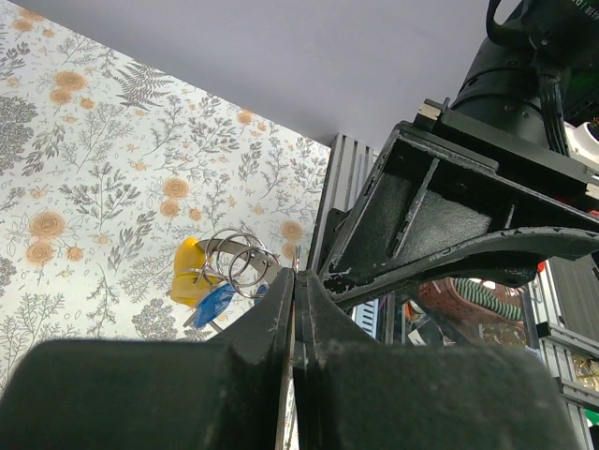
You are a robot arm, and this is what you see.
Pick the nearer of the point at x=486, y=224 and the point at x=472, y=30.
the point at x=486, y=224

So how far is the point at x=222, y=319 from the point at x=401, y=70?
54.0 cm

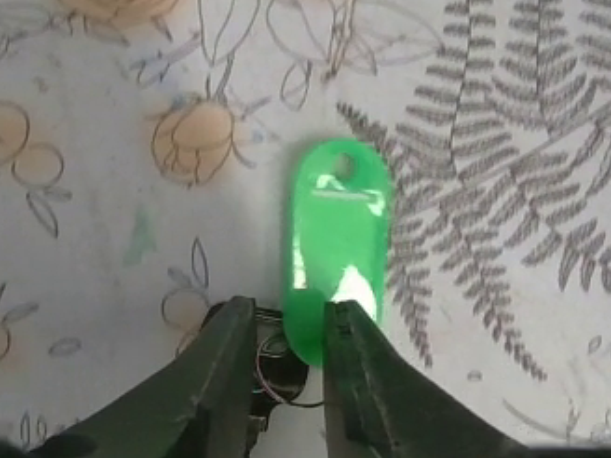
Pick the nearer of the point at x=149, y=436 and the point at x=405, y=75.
the point at x=149, y=436

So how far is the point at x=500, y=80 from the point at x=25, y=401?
12.5 cm

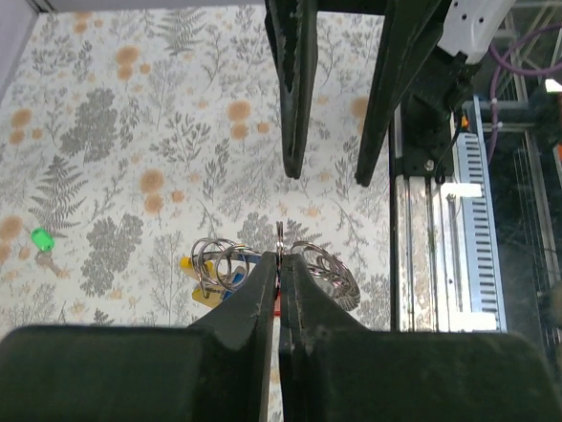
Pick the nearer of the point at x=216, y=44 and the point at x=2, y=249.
the point at x=2, y=249

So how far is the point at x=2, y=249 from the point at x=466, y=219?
69.7 cm

